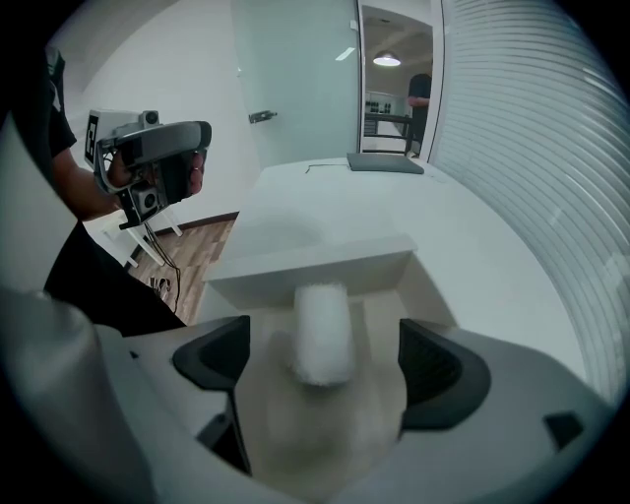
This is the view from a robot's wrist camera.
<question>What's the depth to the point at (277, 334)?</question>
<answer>12.4 centimeters</answer>
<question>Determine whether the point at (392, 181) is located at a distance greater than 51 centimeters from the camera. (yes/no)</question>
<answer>No</answer>
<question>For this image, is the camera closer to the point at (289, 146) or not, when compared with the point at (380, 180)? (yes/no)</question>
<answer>No</answer>
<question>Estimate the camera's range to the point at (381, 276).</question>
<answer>12.6 centimeters</answer>
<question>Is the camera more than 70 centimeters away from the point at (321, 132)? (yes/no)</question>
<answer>Yes</answer>
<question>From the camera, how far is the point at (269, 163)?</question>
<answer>119.2 centimeters</answer>
